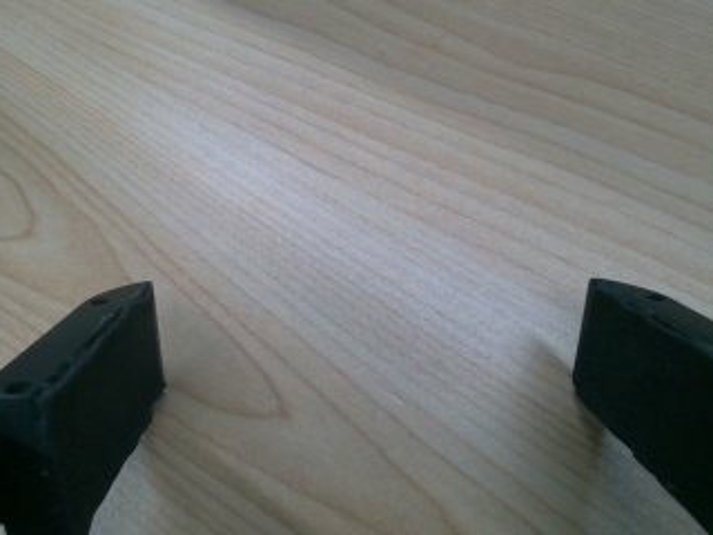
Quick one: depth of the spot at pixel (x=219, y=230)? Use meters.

It's about 0.116m away.

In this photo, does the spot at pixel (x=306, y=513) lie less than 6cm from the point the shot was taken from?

nope

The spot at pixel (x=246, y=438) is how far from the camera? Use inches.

Looks like 3.7in.

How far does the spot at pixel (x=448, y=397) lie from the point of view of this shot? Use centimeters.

I'd estimate 10.0cm.

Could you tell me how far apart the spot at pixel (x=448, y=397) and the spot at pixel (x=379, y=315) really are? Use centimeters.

Close to 2.2cm.

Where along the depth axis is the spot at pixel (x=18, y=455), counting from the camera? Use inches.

I'd say 2.1in.

